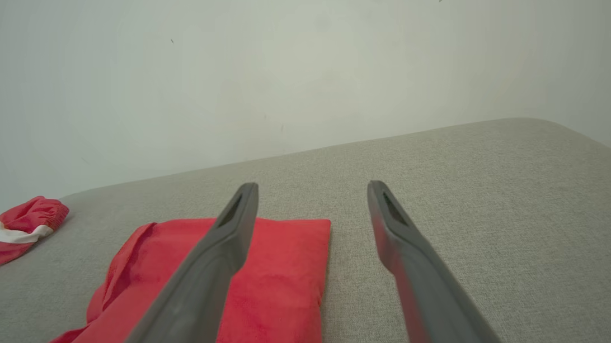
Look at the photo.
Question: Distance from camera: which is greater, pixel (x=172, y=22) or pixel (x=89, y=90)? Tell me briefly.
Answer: Probably pixel (x=89, y=90).

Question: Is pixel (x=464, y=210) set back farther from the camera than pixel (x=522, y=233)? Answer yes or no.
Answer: yes

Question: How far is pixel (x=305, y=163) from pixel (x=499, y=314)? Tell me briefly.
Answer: Somewhere around 31.4 cm.

